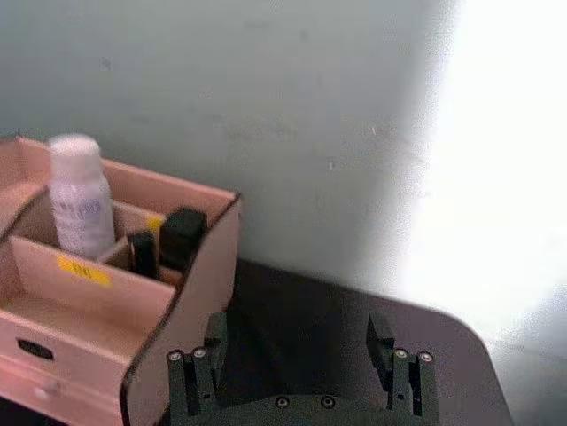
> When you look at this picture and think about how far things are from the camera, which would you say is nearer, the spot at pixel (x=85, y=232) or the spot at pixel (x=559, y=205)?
The spot at pixel (x=85, y=232).
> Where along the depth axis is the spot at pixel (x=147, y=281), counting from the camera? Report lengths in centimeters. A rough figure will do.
Approximately 27 cm.
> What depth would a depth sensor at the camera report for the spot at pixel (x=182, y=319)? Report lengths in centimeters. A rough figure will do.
27 cm.
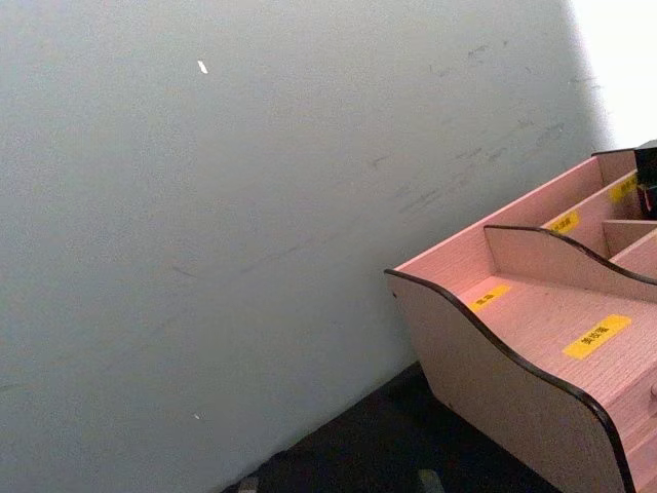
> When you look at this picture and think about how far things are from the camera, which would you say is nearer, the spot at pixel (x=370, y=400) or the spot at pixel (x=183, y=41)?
The spot at pixel (x=183, y=41).
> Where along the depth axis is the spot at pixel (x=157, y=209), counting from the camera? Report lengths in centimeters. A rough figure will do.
Approximately 34 cm.
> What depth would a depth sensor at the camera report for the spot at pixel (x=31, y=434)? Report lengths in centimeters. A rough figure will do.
34 cm.
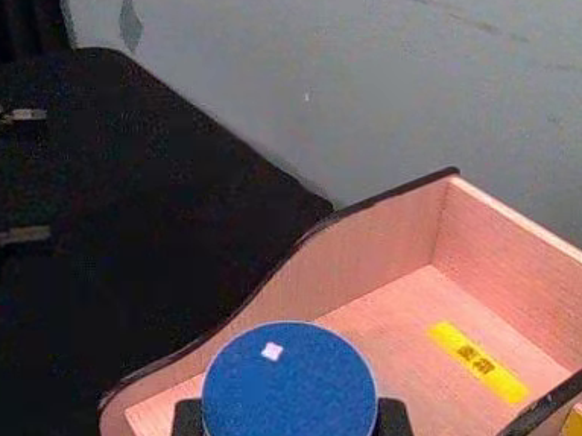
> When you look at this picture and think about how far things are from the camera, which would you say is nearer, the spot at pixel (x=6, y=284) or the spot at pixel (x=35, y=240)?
The spot at pixel (x=35, y=240).
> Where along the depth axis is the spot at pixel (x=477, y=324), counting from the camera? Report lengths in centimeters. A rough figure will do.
Approximately 28 cm.
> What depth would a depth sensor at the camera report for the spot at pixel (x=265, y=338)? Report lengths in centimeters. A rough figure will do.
16 cm.
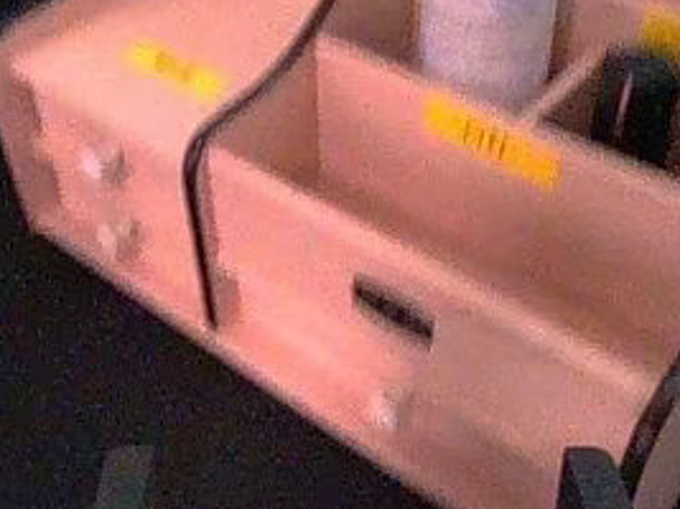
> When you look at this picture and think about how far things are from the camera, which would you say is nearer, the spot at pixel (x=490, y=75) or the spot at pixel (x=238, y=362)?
The spot at pixel (x=490, y=75).
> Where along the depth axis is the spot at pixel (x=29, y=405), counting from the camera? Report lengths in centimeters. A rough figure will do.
Approximately 37 cm.
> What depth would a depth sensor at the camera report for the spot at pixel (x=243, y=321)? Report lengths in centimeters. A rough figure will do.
38 cm.
